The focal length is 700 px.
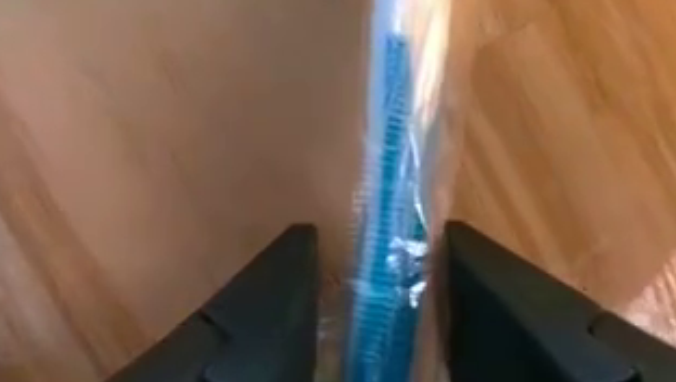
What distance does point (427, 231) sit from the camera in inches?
3.67

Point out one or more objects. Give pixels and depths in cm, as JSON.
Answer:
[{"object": "blue grip", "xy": [388, 148], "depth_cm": 9.1}, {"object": "handle", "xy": [375, 304], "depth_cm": 9.2}]

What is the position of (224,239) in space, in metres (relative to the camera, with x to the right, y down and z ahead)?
(-0.017, 0.007, 0.107)

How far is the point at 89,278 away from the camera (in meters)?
0.105

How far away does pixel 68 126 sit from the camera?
0.102m

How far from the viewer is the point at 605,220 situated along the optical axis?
0.117 meters

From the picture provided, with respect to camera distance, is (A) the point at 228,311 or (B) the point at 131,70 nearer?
(A) the point at 228,311

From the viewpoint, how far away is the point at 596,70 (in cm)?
11.5

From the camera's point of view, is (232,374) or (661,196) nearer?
(232,374)

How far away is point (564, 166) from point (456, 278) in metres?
0.035

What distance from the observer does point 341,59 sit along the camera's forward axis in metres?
0.108

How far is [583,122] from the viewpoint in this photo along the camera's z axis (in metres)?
0.115

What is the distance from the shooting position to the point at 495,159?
11.3 centimetres

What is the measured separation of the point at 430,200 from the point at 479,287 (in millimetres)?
17

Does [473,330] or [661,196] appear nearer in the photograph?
[473,330]

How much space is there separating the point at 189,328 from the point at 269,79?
46mm

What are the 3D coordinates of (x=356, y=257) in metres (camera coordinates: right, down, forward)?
(0.002, 0.008, 0.093)
